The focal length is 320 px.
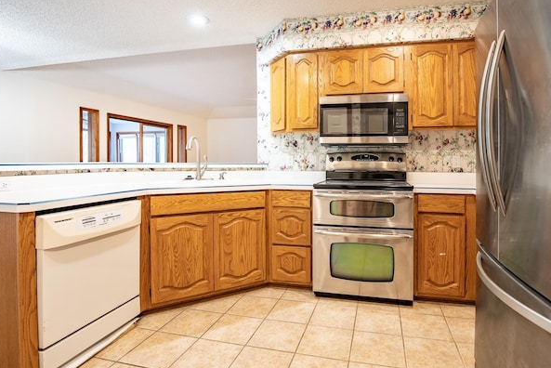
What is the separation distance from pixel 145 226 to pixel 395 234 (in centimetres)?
173

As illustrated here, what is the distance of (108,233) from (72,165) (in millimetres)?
872

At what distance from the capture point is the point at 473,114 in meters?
2.57

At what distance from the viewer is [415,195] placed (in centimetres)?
237

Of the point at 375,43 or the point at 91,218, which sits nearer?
the point at 91,218

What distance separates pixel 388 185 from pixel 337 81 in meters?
1.01

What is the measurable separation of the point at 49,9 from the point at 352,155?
294 centimetres

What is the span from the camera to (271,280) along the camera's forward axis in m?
2.64

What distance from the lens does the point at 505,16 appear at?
1052mm

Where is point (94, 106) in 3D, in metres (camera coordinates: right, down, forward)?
(-3.03, -1.30, 5.28)

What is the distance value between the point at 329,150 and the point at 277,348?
1.85m

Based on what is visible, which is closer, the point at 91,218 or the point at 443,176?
the point at 91,218

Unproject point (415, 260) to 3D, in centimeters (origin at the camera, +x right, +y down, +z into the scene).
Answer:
(103, 56, 238)

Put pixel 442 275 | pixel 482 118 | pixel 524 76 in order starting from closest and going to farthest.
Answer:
pixel 524 76, pixel 482 118, pixel 442 275

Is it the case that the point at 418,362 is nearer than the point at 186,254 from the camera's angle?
Yes

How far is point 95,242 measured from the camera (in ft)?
5.48

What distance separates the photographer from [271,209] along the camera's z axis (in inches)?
103

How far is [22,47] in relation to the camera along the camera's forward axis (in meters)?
3.59

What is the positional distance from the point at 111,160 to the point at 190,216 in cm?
432

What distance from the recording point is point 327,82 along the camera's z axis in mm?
2793

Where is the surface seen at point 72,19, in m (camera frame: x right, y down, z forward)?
(-1.88, -1.52, 2.91)

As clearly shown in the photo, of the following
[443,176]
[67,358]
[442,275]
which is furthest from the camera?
[443,176]

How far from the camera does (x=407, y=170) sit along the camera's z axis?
2.93m
